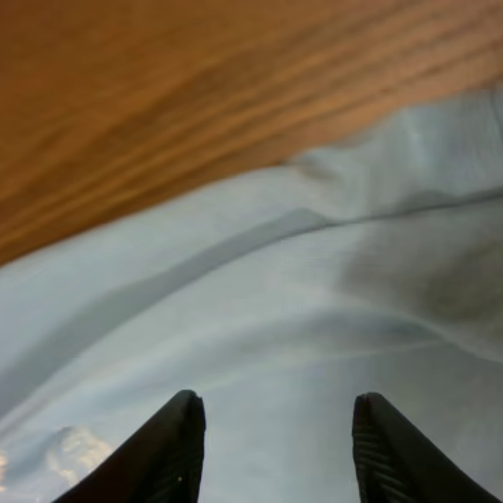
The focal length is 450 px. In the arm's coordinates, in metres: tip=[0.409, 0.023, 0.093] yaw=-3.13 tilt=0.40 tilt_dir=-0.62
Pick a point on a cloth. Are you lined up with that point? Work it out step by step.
Cloth: pixel (394, 267)
Where the gripper would land: (355, 292)
Error right in the image: about 0.015 m
Error up in the image: about 0.012 m
Image right, in the arm's axes = (cos(yaw), sin(yaw)) = (cos(-3.13), sin(-3.13)) = (-1.000, -0.012)
Image up, in the arm's axes = (-sin(yaw), cos(yaw)) = (0.012, -1.000)
Move = error right * image right + error up * image up = 0.015 * (-1.000, -0.012) + 0.012 * (0.012, -1.000) = (-0.015, -0.012) m
New position = tip + move = (0.409, 0.023) + (-0.015, -0.012) = (0.394, 0.011) m
Length of the move = sqrt((-0.015)^2 + (-0.012)^2) = 0.019 m
Lined up (within 0.02 m)? 0.019 < 0.02, so yes
